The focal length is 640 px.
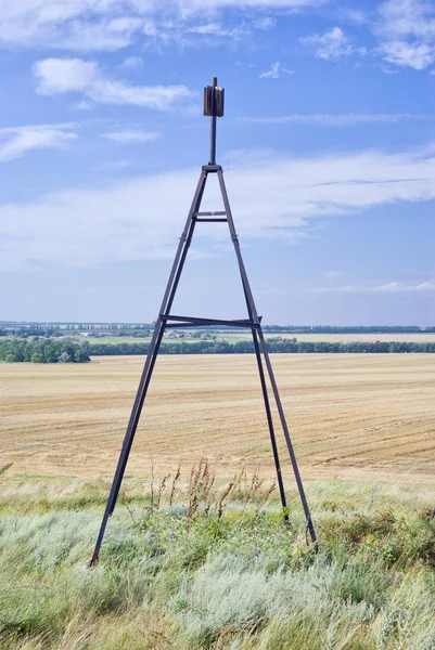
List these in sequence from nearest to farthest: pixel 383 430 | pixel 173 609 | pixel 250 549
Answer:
1. pixel 173 609
2. pixel 250 549
3. pixel 383 430

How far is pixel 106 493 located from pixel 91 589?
17.1 feet

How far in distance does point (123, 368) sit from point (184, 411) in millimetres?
22499

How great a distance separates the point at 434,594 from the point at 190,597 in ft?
5.73

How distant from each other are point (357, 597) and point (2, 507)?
5.19 m

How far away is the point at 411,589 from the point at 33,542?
300cm

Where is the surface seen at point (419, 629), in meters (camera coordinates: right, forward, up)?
(1.20, 3.79, -1.81)

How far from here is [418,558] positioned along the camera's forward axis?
5.39 meters

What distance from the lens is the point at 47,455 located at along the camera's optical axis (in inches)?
704

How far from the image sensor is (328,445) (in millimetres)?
19469

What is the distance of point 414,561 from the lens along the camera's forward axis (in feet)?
17.7

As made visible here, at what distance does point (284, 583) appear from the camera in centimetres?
438

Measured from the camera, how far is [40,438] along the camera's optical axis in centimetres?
2064

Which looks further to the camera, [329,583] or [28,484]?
[28,484]

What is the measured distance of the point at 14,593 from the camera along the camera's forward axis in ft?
13.1

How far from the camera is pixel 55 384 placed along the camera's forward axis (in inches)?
1452

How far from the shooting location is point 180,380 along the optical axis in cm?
4066

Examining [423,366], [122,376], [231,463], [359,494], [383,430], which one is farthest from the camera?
[423,366]

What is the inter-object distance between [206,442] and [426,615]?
16.2 meters

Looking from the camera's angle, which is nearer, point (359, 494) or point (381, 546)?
point (381, 546)

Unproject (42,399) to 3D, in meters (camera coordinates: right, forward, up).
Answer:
(-8.34, 30.42, -3.55)

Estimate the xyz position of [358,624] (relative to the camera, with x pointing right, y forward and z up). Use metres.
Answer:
(0.86, 3.89, -1.83)

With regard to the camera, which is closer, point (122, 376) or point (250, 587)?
point (250, 587)
